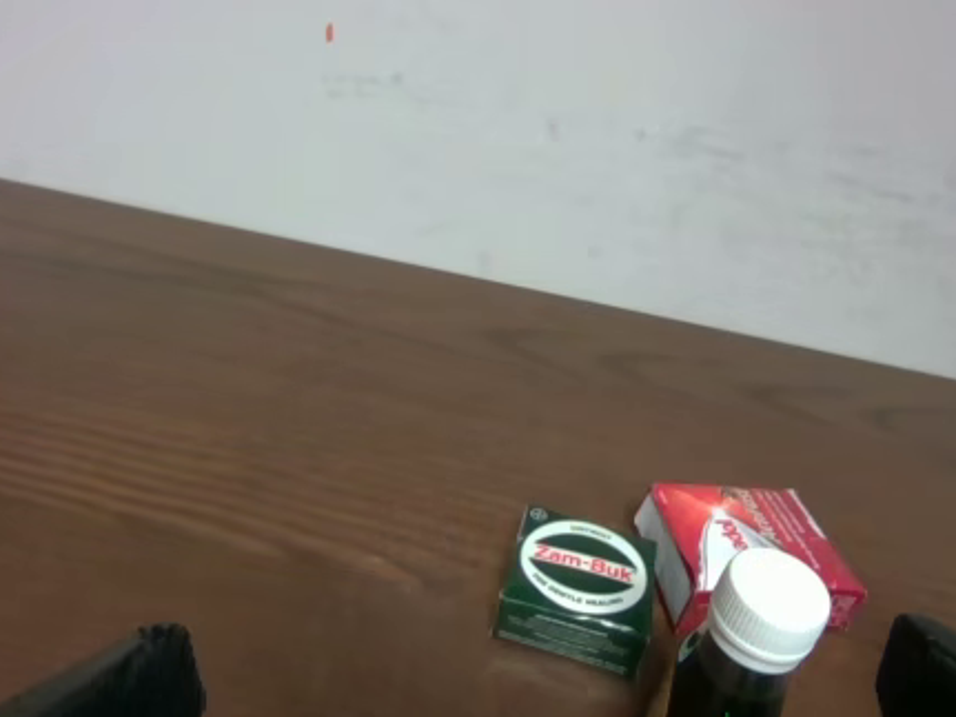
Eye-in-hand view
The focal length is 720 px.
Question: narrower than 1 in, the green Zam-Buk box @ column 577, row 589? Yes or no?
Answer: no

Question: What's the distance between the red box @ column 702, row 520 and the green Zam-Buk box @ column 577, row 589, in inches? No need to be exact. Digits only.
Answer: 3

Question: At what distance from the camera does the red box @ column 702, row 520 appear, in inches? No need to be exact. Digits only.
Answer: 13

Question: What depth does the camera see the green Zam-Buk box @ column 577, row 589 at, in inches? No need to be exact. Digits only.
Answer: 12

